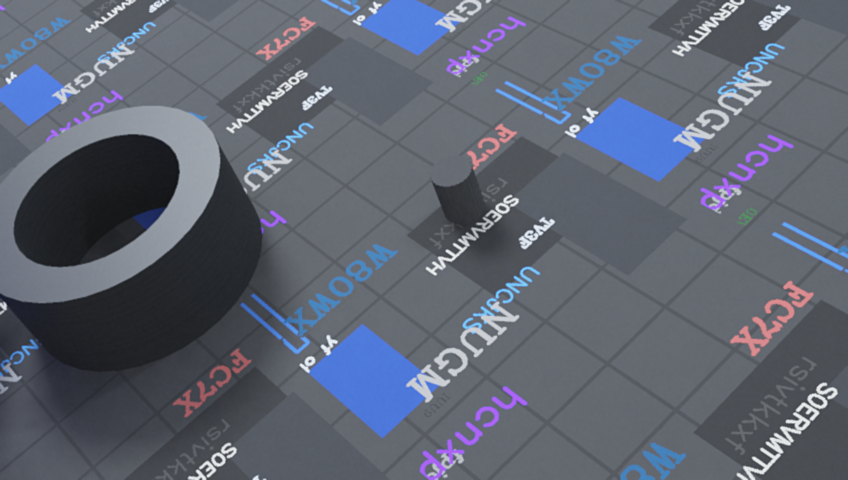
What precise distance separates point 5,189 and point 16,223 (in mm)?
24

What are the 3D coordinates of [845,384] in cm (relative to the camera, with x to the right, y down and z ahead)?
(14.2, 4.9, 38.6)

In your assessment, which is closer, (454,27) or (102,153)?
(102,153)

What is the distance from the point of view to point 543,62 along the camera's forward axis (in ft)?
1.765

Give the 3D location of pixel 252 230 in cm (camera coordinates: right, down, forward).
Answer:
(-7.5, -0.4, 50.0)

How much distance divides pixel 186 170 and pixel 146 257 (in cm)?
4.7

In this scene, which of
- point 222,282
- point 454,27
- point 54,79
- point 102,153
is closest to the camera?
point 222,282

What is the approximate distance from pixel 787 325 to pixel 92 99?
0.389 meters

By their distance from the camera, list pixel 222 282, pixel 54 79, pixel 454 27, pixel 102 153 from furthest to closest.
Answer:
pixel 54 79, pixel 454 27, pixel 102 153, pixel 222 282

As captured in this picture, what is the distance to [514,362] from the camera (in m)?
0.429

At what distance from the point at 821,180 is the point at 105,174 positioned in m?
0.311

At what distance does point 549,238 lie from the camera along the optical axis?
465 millimetres

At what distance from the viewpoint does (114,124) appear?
515mm

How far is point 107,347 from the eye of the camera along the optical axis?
18.50 inches

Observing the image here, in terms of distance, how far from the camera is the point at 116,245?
53.5cm

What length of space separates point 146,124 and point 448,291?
0.159 m

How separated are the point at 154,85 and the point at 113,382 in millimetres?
196

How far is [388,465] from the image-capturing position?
415mm

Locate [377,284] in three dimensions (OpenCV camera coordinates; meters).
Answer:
(-0.019, 0.018, 0.474)

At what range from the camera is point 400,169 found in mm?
516

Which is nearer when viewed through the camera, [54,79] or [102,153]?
[102,153]

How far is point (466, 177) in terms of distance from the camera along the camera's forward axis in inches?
18.39

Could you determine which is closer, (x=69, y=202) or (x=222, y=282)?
(x=222, y=282)
